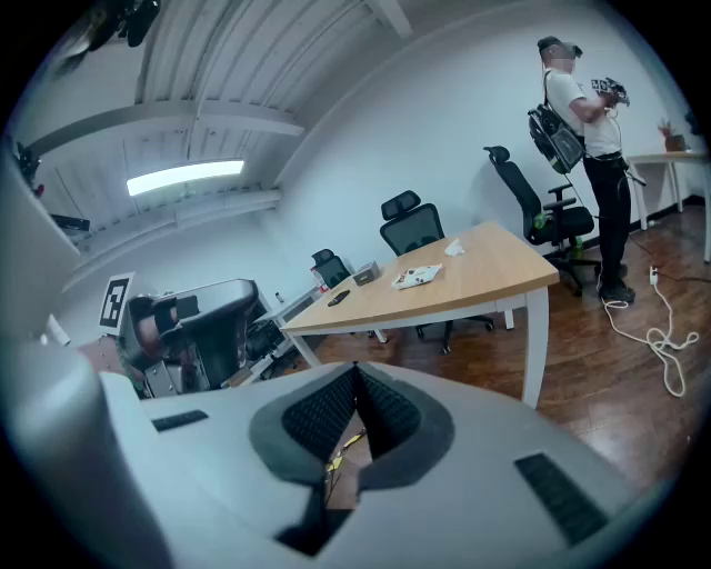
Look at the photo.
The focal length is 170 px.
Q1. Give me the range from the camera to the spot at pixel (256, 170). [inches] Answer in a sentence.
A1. Relative to the camera, the spot at pixel (256, 170) sits at a depth of 93.9 in.

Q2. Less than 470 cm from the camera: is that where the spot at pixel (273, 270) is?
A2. yep

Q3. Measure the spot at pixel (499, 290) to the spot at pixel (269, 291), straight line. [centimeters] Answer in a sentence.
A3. Measured in 3D, the distance from the spot at pixel (499, 290) to the spot at pixel (269, 291) is 321.0 cm.

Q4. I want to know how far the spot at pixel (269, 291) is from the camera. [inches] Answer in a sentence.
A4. The spot at pixel (269, 291) has a depth from the camera of 114.1 in.

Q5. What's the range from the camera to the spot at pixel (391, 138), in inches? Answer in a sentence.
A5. The z-distance from the camera to the spot at pixel (391, 138) is 57.9 in.

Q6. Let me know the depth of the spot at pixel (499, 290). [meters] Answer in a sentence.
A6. The spot at pixel (499, 290) appears at a camera distance of 0.285 m.

